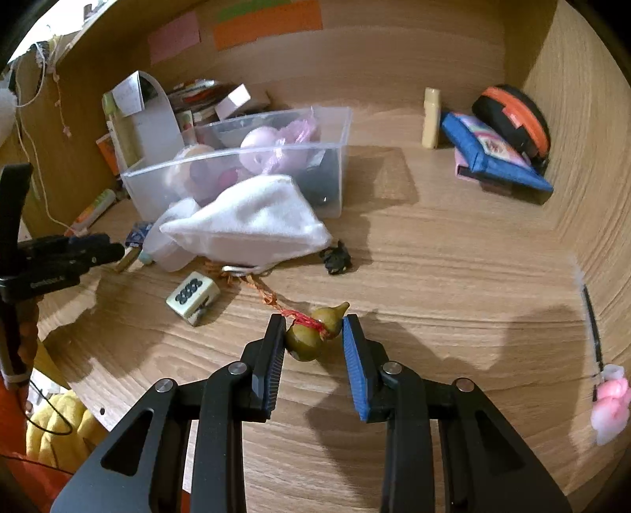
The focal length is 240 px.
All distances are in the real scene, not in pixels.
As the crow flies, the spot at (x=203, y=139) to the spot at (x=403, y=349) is 0.392 m.
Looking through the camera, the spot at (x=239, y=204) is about 0.144 m away.
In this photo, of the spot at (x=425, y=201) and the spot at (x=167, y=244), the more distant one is the spot at (x=425, y=201).
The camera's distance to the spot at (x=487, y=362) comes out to 0.108 m.
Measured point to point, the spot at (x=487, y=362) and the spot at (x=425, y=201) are 0.172 m apart.
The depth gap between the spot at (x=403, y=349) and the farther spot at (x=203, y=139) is 0.203 m.
